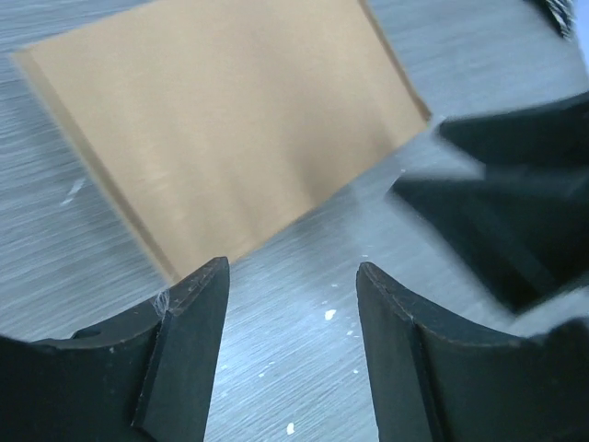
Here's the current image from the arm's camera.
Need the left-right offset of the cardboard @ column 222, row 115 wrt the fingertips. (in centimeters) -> Left 4.9 centimeters.
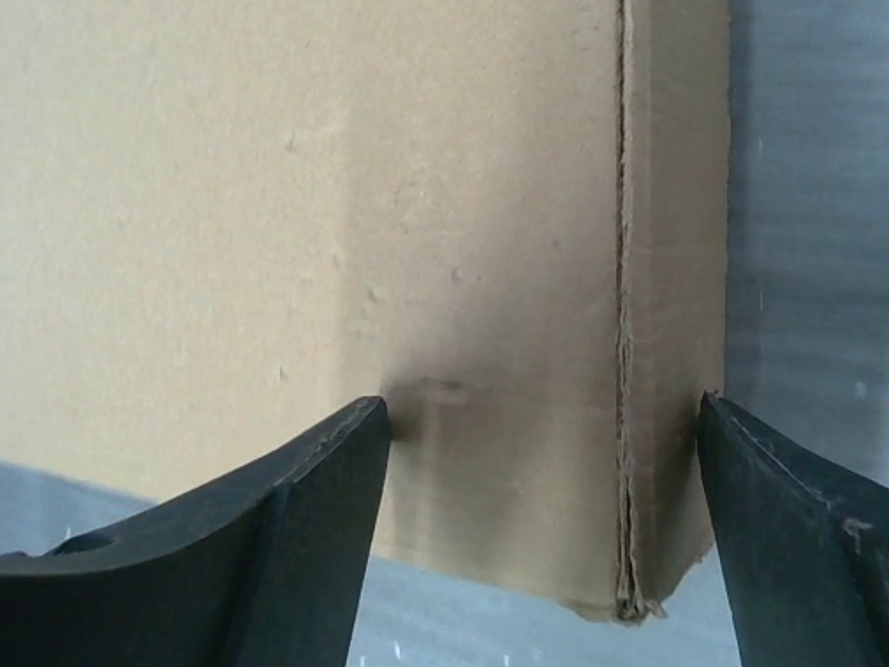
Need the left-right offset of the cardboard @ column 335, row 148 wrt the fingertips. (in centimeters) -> Left 4.5 centimeters.
